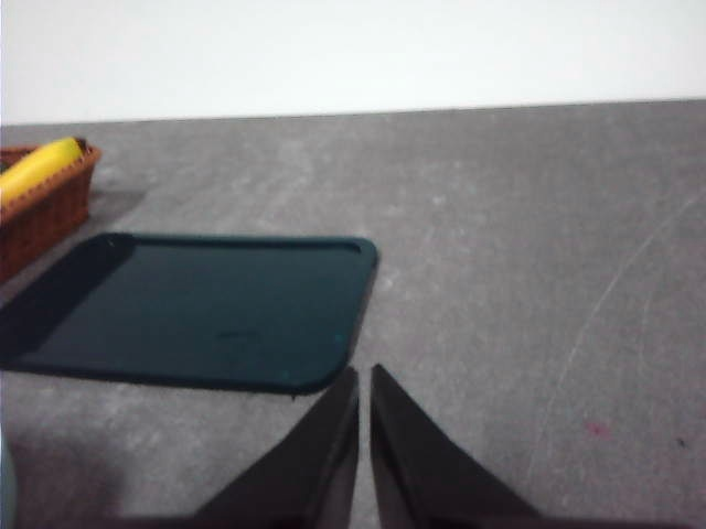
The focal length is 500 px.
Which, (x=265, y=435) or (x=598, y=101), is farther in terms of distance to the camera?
(x=598, y=101)

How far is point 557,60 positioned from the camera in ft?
2.086

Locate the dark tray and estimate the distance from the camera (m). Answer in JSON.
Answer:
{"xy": [200, 310], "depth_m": 0.354}

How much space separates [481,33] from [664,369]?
502 mm

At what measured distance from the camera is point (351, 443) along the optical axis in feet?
0.328

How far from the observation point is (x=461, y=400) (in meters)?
0.270

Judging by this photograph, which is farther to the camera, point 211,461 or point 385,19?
point 385,19

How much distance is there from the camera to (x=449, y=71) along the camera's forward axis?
2.182 ft

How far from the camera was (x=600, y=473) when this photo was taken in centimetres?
22.8

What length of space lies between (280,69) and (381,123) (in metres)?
0.166

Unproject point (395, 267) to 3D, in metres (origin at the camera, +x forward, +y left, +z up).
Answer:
(0.382, -0.026, -0.003)

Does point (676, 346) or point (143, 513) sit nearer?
point (143, 513)

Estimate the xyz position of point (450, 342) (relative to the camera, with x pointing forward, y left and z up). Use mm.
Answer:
(309, -55, -49)

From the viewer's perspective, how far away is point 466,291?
1.144 feet

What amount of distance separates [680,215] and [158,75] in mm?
689

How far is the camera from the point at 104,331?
34.5cm

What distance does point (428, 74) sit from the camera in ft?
2.202

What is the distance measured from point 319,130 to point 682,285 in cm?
47.5
